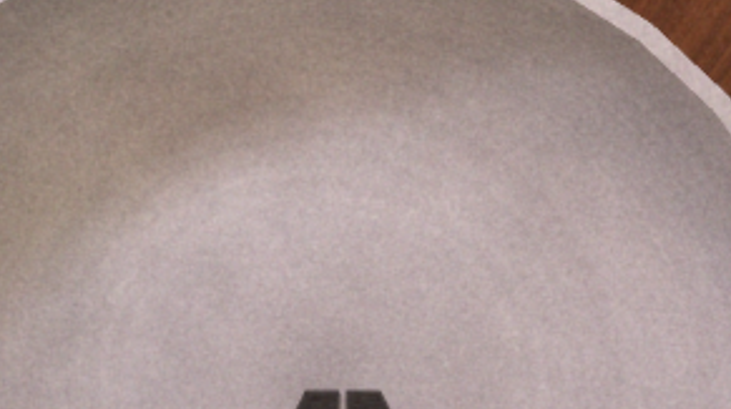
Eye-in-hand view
Give me the depth of pixel (420, 277). (Unit: mm) No need to be exact. Return JSON.
Answer: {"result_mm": 222}
the depth at the bowl at (270, 237) in mm? No need to be exact. Return JSON.
Answer: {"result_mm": 222}
Depth reading at pixel (599, 262) in mm? No need to be exact. Return JSON.
Answer: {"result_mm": 212}
How far is pixel (420, 277) from the bowl at (270, 237) in mm? No need to be exact. Return JSON.
Answer: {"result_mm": 31}
What's the depth to pixel (36, 89) in mm? No need to be exact. Return JSON.
Answer: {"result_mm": 199}
Could you estimate how far pixel (435, 224) is from the camera in mm? No need to be exact. Return JSON.
Answer: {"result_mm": 219}
